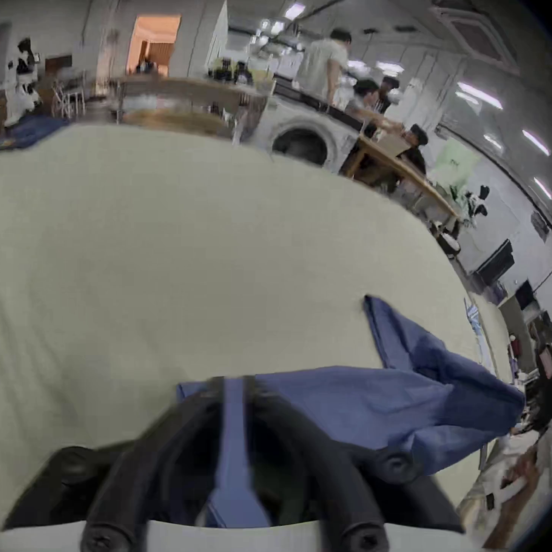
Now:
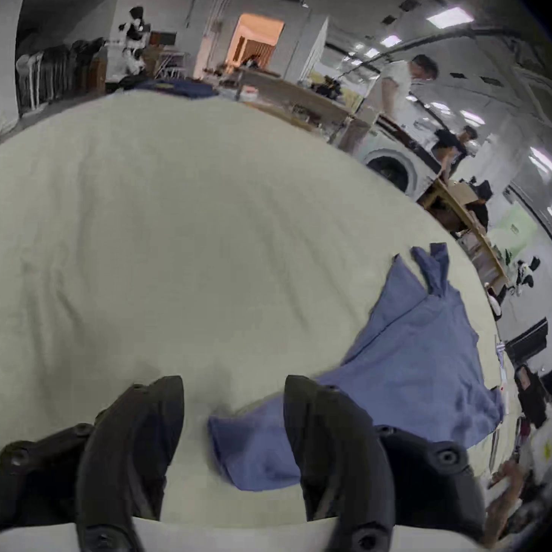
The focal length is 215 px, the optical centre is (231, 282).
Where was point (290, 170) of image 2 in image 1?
[82, 239]
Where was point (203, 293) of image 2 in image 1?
out of view
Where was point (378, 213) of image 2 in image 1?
[251, 236]
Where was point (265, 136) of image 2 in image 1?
[83, 178]
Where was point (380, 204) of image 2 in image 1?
[262, 213]
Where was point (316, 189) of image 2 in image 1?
[117, 257]
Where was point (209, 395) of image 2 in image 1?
out of view
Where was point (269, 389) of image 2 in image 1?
out of view
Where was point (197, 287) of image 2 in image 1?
out of view
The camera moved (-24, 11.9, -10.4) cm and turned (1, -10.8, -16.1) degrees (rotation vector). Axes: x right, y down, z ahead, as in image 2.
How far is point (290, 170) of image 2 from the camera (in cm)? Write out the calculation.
In image 1: (82, 239)
Lens distortion: too large to triangulate
Depth by eye ≈ 37.2 cm
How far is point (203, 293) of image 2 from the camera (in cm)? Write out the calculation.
In image 1: out of view, so can't triangulate
Depth by eye ≈ 18.3 cm
